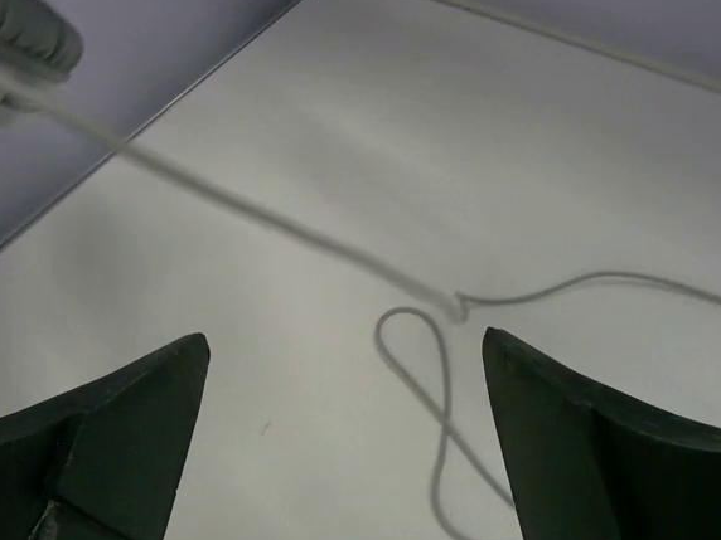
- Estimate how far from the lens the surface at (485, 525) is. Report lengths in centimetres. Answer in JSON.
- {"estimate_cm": 33.3}
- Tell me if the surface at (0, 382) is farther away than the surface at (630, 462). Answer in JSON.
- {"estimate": true}
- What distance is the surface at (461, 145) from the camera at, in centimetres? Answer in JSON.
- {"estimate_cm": 50.7}
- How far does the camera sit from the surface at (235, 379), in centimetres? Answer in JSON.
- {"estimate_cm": 43.6}
